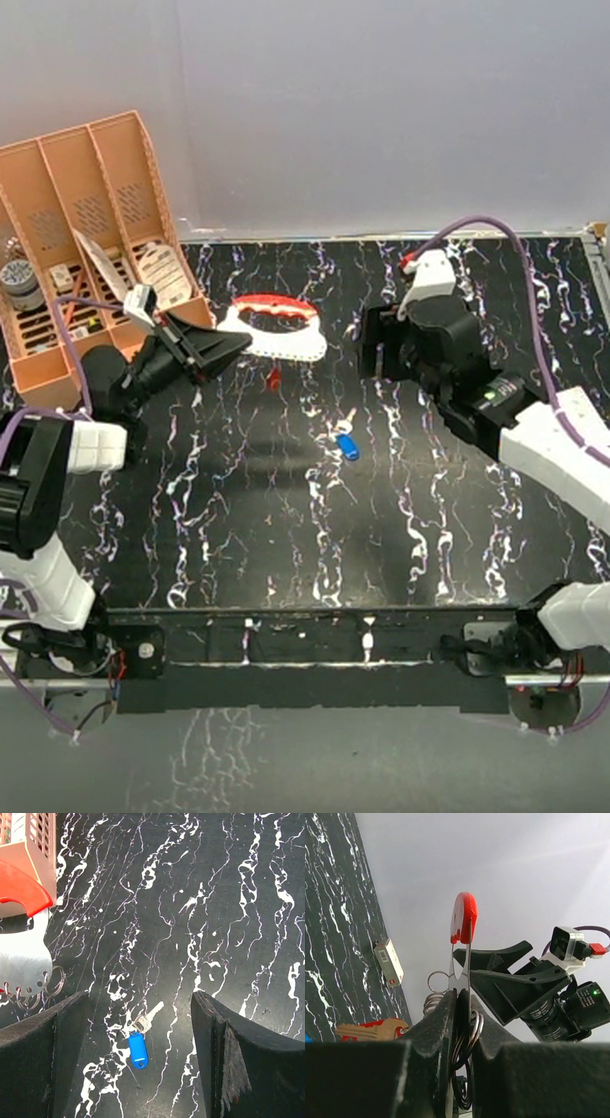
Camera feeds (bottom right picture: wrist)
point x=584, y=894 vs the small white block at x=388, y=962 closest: The small white block at x=388, y=962
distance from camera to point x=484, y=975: 28.6 centimetres
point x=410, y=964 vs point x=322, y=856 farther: Point x=410, y=964
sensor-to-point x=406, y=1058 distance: 3.5 centimetres
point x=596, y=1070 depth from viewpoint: 3.1 centimetres
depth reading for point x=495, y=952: 36.2 centimetres
